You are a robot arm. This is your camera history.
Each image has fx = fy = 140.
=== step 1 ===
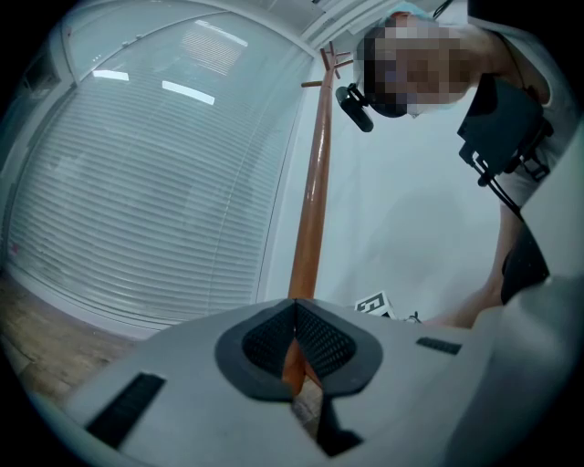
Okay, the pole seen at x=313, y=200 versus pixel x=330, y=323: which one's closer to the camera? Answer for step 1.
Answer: Pixel x=330, y=323
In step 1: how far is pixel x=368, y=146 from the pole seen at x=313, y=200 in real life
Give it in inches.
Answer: Around 14.4 inches
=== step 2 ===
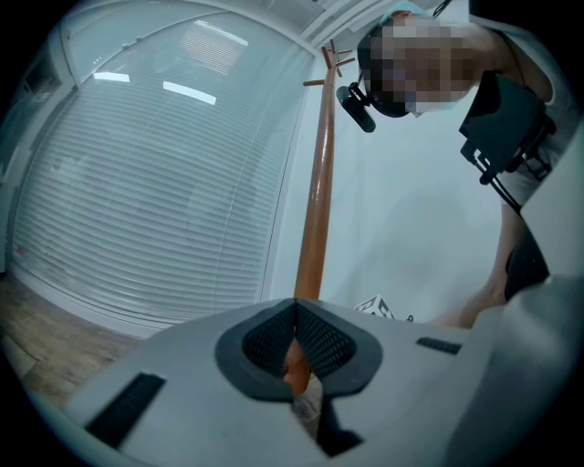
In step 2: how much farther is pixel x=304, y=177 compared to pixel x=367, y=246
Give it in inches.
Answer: Around 7.1 inches
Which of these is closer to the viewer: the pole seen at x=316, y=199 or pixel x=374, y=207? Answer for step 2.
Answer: The pole seen at x=316, y=199
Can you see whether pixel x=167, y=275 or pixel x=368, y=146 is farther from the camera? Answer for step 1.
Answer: Pixel x=368, y=146
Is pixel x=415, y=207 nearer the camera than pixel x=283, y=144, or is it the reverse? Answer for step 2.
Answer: Pixel x=415, y=207
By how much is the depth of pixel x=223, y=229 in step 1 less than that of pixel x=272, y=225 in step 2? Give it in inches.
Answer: 3.3 inches
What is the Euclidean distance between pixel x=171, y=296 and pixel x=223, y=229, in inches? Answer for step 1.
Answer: Around 10.1 inches
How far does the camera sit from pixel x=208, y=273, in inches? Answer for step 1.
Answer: Around 14.5 inches
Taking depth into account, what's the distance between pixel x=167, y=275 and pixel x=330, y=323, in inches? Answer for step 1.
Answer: Around 17.3 inches
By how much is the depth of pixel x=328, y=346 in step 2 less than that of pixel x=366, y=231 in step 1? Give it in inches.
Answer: 10.2 inches
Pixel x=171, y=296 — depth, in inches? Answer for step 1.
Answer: Around 11.7 inches
